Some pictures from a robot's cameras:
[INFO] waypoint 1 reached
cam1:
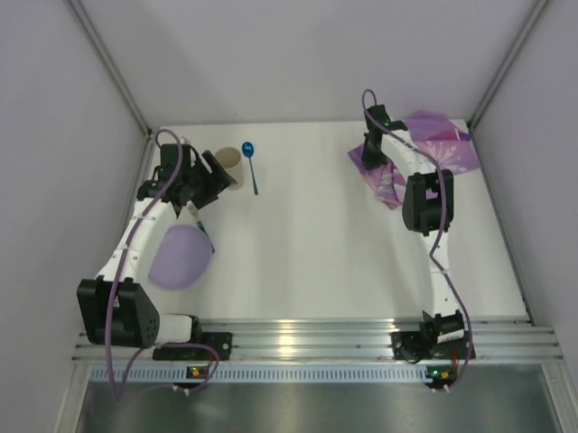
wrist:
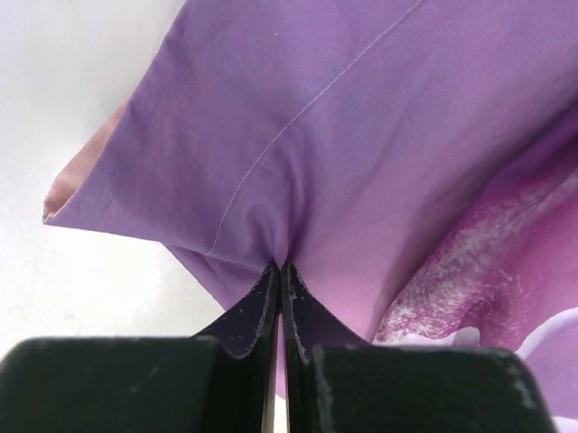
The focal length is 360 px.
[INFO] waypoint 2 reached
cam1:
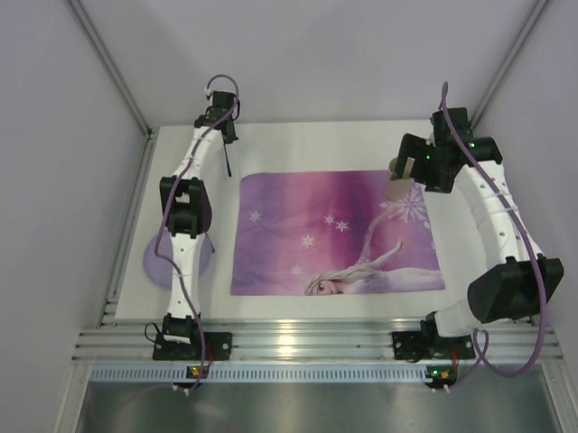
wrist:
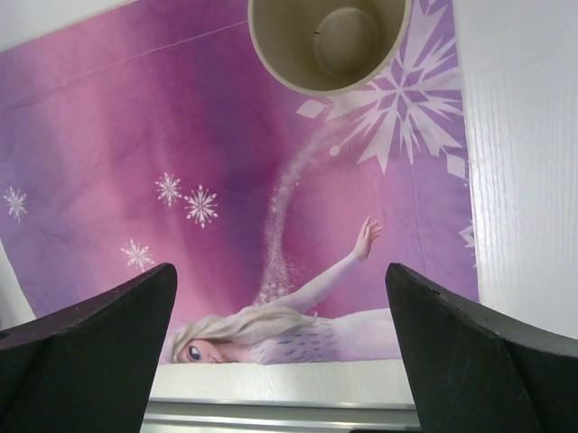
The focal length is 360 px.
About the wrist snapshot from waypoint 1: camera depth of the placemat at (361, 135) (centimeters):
12
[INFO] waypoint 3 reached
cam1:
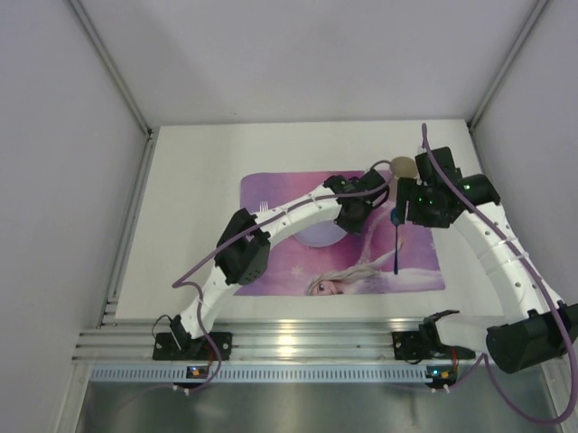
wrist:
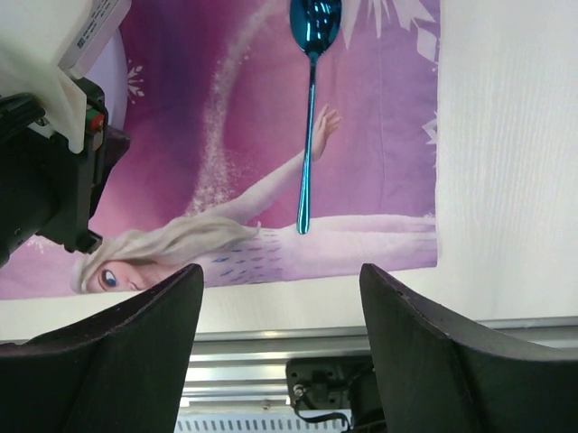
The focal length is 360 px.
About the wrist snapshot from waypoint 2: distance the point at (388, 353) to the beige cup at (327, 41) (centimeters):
32
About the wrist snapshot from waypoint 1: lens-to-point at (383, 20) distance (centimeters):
11
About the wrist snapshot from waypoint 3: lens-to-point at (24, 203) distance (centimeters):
15
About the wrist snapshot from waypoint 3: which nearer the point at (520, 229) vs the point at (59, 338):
point at (59, 338)
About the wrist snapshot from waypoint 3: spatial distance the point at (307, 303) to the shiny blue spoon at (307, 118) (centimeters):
19
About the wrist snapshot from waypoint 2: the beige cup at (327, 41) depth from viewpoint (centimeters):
31
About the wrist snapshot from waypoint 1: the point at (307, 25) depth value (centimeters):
11
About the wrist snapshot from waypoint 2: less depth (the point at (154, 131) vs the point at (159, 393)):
point at (154, 131)
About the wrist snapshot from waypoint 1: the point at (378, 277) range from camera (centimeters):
15
